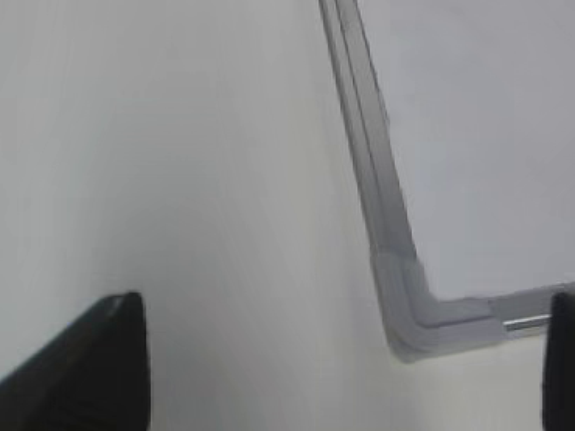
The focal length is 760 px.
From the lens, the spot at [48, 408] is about 9 centimeters away.
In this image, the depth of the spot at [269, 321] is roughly 34 centimeters.
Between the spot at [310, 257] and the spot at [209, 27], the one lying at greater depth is the spot at [209, 27].
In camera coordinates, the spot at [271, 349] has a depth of 34 centimeters.
